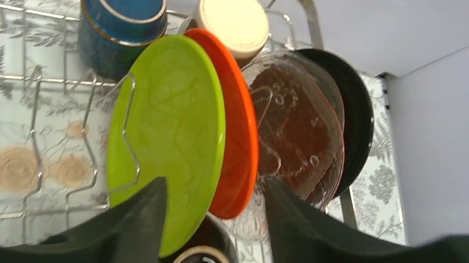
- end effector advance needed to reach the black plate @ (358, 131) (cm): 8
- lateral move to align with the black plate @ (358, 131) (cm): 11 to the right
- fingertips to the orange plate @ (238, 178) (cm): 6
- the dish rack @ (67, 102) left-right offset from the gripper axis (cm): 14 to the left
- the dish rack @ (67, 102) forward separation from the gripper tips along the gripper's axis (cm): 13
